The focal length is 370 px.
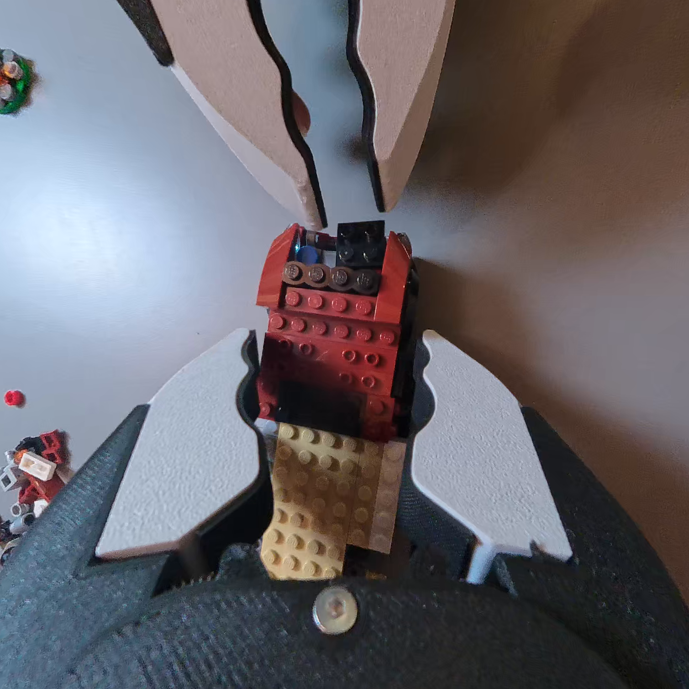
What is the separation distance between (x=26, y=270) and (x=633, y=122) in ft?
0.92

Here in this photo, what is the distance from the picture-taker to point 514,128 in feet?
0.49

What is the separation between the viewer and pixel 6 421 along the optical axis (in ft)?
0.62

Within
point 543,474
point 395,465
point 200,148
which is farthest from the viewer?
point 200,148

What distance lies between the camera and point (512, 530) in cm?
6.3

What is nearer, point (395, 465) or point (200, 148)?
point (395, 465)

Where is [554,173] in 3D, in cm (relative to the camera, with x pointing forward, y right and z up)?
(14.4, 7.9, 6.4)

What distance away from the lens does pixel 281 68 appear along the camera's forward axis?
0.10 m

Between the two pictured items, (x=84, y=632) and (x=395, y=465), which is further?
(x=395, y=465)

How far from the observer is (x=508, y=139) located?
0.15 m

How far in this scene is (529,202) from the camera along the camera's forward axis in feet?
0.48

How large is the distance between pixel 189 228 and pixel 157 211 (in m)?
0.02

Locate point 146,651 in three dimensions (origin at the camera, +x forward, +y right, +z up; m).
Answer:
(0.044, -0.025, -0.038)

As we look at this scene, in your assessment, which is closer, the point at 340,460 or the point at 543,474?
the point at 543,474

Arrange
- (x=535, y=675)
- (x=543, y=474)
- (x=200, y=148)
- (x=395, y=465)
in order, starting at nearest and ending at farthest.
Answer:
1. (x=535, y=675)
2. (x=543, y=474)
3. (x=395, y=465)
4. (x=200, y=148)

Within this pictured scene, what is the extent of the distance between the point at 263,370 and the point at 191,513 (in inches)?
2.86

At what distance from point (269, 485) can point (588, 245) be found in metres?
0.14

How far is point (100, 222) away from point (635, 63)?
0.23 meters

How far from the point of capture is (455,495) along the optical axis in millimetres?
69

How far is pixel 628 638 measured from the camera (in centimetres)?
5.0

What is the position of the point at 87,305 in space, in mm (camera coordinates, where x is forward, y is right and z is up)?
(182, -129, 19)

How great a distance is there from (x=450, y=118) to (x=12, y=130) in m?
0.23

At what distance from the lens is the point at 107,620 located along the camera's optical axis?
0.05 metres
